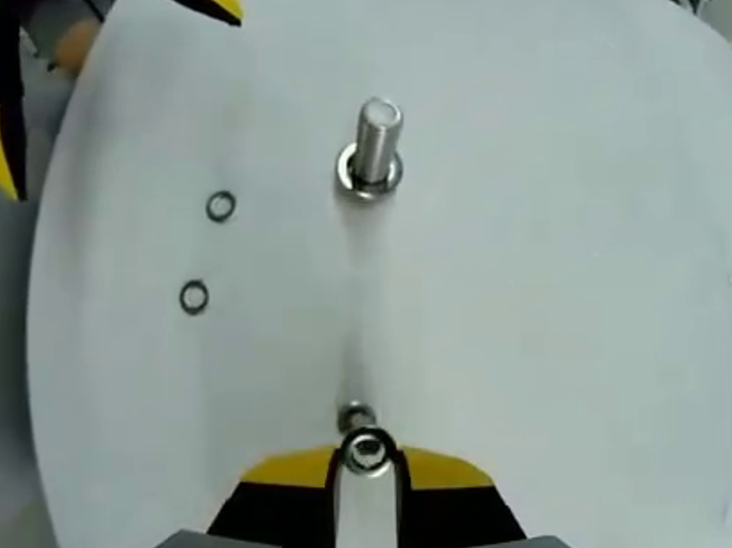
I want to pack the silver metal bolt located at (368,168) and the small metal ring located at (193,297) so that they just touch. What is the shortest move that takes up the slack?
0.091 m

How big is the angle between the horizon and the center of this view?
77°

